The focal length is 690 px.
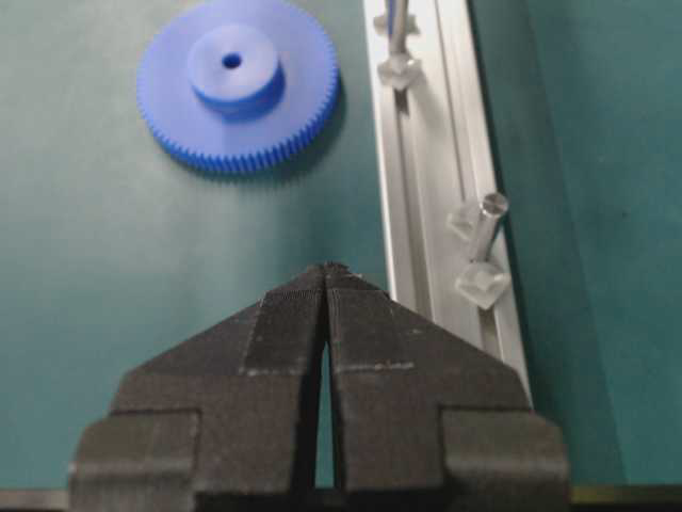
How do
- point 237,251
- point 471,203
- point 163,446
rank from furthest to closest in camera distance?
point 237,251
point 471,203
point 163,446

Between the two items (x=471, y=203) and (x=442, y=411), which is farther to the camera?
(x=471, y=203)

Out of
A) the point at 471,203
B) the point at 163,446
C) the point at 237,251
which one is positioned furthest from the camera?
the point at 237,251

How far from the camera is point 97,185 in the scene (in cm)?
40.6

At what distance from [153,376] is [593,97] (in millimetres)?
375

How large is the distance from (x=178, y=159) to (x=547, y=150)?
0.214 m

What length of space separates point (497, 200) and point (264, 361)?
8.48 inches

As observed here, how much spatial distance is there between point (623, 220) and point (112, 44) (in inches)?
13.02

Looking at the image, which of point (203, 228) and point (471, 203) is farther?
point (203, 228)

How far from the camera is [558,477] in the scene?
8.0 centimetres

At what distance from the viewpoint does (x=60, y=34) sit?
1.487ft

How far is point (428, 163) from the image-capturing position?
37.0 cm

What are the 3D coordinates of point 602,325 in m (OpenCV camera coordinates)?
(0.135, 0.030, 0.352)

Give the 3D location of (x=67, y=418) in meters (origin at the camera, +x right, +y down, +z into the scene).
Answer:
(-0.137, 0.078, 0.353)

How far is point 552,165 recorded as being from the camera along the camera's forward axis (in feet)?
1.277

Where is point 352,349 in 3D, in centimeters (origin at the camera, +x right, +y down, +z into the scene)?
(0.2, 1.2, 10.3)

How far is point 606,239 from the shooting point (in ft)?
1.215

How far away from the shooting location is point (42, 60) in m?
0.446

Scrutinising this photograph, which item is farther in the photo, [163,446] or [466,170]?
[466,170]

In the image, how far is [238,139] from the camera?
0.393m

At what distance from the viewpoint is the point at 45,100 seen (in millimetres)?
433

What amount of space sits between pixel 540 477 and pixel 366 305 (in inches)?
2.07

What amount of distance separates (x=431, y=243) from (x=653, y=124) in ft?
0.515
